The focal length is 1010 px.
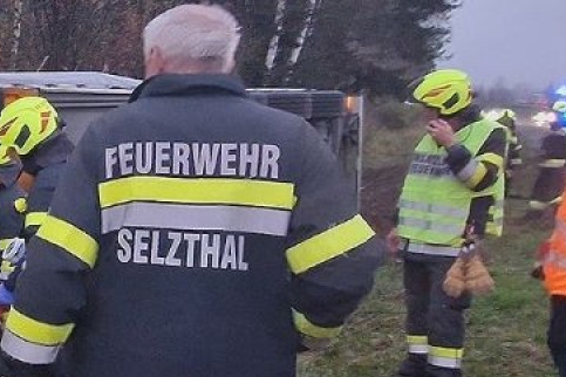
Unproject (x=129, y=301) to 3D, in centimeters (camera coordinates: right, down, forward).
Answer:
(-32, 24, 210)

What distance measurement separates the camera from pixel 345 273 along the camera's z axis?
2.15m

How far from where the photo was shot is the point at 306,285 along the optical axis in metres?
2.15

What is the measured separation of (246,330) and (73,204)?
0.45m

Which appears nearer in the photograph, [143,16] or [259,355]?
[259,355]

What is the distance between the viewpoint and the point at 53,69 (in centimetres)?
1450

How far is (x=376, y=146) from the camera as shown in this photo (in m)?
24.3

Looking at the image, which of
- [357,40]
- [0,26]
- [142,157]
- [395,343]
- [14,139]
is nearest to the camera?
[142,157]

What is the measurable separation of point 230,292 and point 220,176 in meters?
0.24

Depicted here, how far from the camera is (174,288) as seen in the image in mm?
2086

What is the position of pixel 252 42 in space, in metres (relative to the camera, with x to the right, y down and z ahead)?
(-0.54, -2.51, 17.51)

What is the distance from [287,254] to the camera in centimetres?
216

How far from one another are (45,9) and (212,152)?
1315cm

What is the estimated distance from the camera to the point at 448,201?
5.20 m

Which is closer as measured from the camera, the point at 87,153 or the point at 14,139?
the point at 87,153

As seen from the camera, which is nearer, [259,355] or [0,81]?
[259,355]

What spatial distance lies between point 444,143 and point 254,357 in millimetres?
3119

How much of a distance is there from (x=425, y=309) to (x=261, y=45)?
41.4ft

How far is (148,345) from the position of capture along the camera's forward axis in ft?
6.81

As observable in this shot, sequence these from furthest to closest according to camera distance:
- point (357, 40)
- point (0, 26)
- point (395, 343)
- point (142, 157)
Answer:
point (357, 40)
point (0, 26)
point (395, 343)
point (142, 157)

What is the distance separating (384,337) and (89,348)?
494 centimetres

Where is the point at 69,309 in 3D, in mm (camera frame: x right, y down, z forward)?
(-445, 254, 2080)

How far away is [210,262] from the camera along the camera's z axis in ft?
6.87
